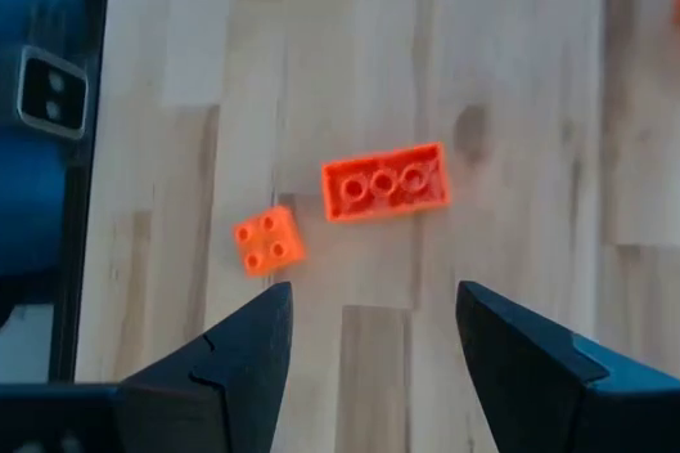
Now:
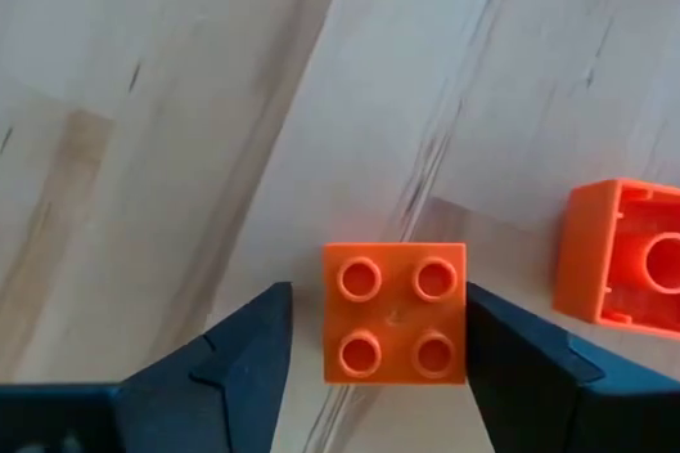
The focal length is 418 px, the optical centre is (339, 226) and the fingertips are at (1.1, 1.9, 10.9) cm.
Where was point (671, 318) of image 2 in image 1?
[358, 208]
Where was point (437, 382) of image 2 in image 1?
[284, 259]
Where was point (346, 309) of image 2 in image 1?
[244, 246]
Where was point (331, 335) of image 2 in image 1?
[242, 258]
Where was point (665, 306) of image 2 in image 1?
[358, 205]
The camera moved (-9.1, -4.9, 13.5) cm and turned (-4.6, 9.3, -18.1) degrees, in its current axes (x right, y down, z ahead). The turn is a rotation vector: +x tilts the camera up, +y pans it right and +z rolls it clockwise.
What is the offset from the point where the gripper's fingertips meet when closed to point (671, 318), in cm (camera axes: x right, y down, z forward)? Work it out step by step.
Same point in image 1: (358, 208)
Lens distortion: small
Without the rotation = (358, 208) rotated by (4.6, -9.3, 18.1) degrees = (301, 171)
Shift in x = 301 − 671 = -370 px
Pixels from centre = 301 − 339 = -38 px
Depth = (focal length × move right − pixels from centre × move ahead) ÷ shift = (418 × (-9.1) − (-38) × 13.5) ÷ (-370) = (-3803.8 − (-513)) ÷ (-370) = -3290.8 ÷ (-370) = 8.9 cm
Right of the camera = (x − centre x) × depth ÷ focal length = (671 − 339) × 8.9 ÷ 418 = 7.1 cm
Down from the camera = (y − centre y) × depth ÷ focal length = (318 − 226) × 8.9 ÷ 418 = 2.0 cm
From the fingertips = (right, down, depth) − fingertips = (7.1, 2.0, 8.9) − (1.1, 1.9, 10.9) = (6.0, 0.1, -2.0) cm
If I closed now, would that point be between the fingertips? no
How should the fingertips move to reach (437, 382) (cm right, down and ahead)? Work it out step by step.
Same point in image 1: (284, 259)
Lens distortion: small
Without the rotation = (284, 259) rotated by (4.6, -9.3, 18.1) degrees = (211, 196)
Shift in x = 211 − 437 = -226 px
Pixels from centre = 211 − 339 = -128 px
Depth = (focal length × move right − pixels from centre × move ahead) ÷ shift = (418 × (-9.1) − (-128) × 13.5) ÷ (-226) = (-3803.8 − (-1728)) ÷ (-226) = -2075.8 ÷ (-226) = 9.2 cm
Right of the camera = (x − centre x) × depth ÷ focal length = (437 − 339) × 9.2 ÷ 418 = 2.2 cm
Down from the camera = (y − centre y) × depth ÷ focal length = (382 − 226) × 9.2 ÷ 418 = 3.4 cm
From the fingertips = (right, down, depth) − fingertips = (2.2, 3.4, 9.2) − (1.1, 1.9, 10.9) = (1.1, 1.5, -1.7) cm
If I closed now, would that point be between the fingertips? yes
